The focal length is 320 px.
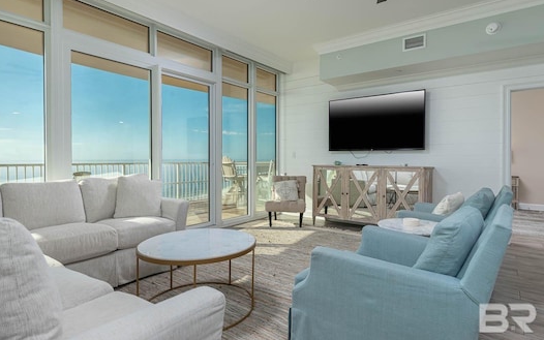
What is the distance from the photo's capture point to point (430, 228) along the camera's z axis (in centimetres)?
255

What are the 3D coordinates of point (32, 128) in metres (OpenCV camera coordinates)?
(-2.36, -0.40, 3.22)

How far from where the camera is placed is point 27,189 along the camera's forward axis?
107 inches

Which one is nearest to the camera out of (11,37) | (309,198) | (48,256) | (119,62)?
(48,256)

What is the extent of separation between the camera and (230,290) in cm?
258

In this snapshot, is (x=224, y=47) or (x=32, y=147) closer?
(x=32, y=147)

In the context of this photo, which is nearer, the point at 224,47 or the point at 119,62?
the point at 119,62

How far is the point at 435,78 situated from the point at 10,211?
17.2ft

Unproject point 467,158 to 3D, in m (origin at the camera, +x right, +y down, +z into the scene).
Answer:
(2.77, -0.16, 4.41)

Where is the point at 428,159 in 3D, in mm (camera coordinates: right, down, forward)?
(2366, -152, 4723)

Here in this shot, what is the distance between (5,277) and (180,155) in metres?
3.90

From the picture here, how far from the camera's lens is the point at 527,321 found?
2.06 metres

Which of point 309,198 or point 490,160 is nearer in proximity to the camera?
point 490,160

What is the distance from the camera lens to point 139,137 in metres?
4.12

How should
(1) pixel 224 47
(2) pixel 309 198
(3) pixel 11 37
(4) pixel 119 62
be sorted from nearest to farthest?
(3) pixel 11 37 → (4) pixel 119 62 → (1) pixel 224 47 → (2) pixel 309 198

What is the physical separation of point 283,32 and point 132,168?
286cm

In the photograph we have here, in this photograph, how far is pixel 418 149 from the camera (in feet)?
15.5

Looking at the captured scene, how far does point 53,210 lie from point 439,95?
4.97m

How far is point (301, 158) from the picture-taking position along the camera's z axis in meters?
6.05

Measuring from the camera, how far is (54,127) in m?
3.26

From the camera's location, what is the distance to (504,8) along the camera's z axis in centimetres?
371

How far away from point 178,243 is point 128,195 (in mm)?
1230

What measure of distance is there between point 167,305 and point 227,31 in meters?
4.53
